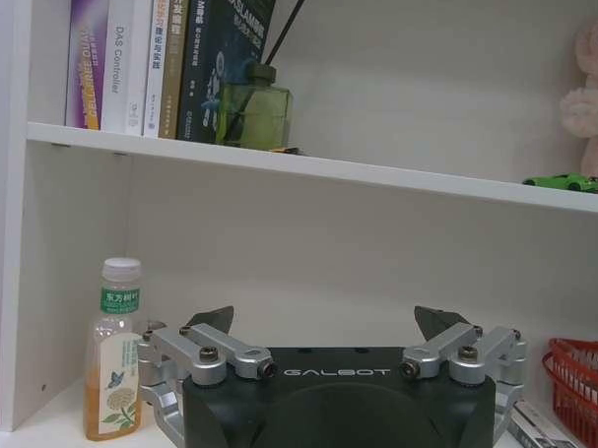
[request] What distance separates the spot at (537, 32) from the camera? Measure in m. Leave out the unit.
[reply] 0.598
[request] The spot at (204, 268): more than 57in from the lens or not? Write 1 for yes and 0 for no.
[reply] 0
